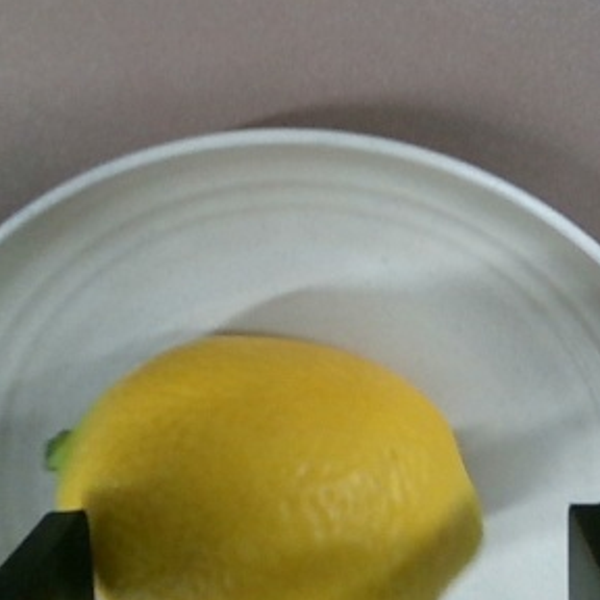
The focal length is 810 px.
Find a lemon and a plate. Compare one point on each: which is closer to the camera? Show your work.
Lemon: pixel (267, 505), depth ≈ 13.5 cm
Plate: pixel (340, 190), depth ≈ 17.6 cm
Compare the depths: 13.5 < 17.6
Answer: lemon
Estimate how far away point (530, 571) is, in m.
0.197
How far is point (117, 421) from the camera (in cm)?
14.5
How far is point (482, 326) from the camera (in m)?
0.185
